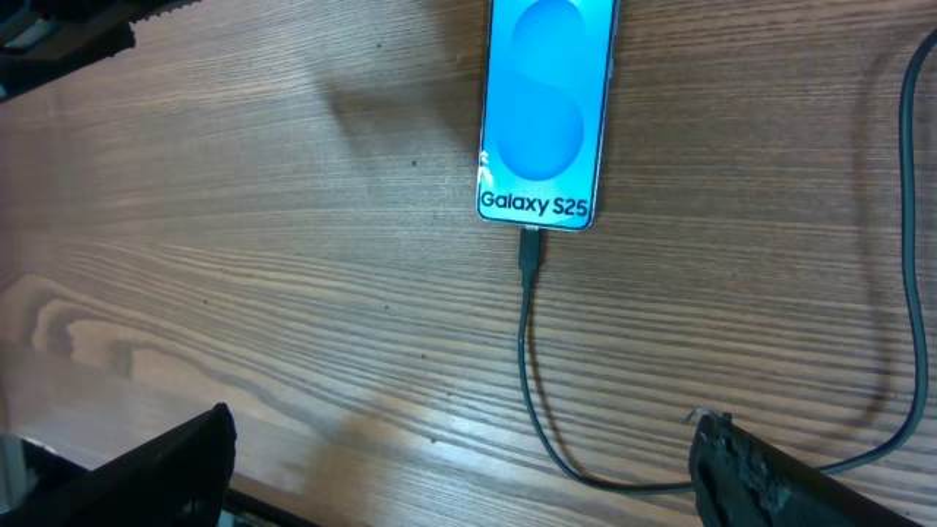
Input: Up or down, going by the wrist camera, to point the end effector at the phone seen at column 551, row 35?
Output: up
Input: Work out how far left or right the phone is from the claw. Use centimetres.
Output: right: 4.5
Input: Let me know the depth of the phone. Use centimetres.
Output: 25.0
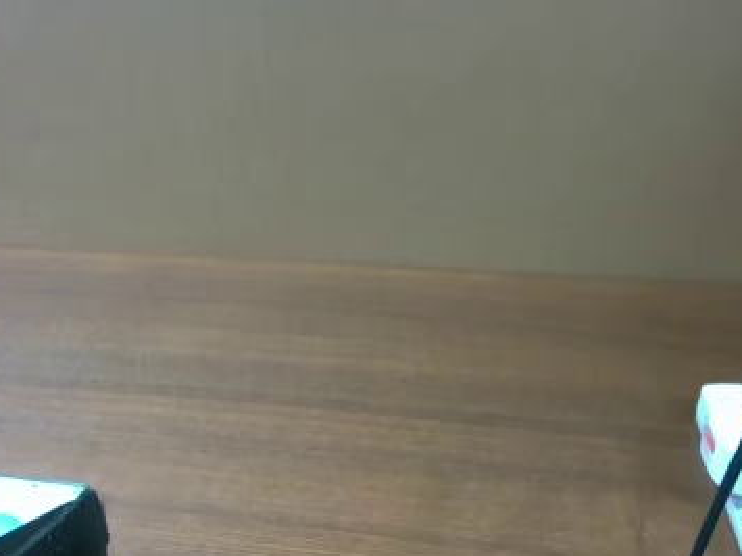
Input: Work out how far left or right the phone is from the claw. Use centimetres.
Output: left: 22.5
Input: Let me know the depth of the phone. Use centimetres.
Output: 35.2
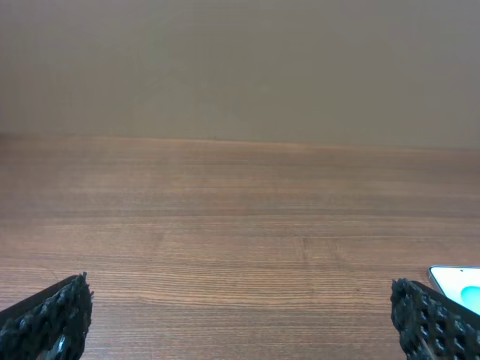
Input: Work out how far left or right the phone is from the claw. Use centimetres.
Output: right: 22.5
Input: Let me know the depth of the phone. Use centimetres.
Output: 32.1
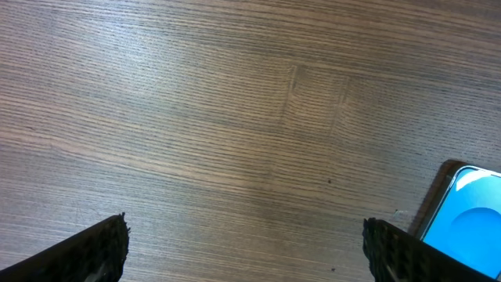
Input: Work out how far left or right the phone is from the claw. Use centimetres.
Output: right: 16.0
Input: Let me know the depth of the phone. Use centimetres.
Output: 19.0
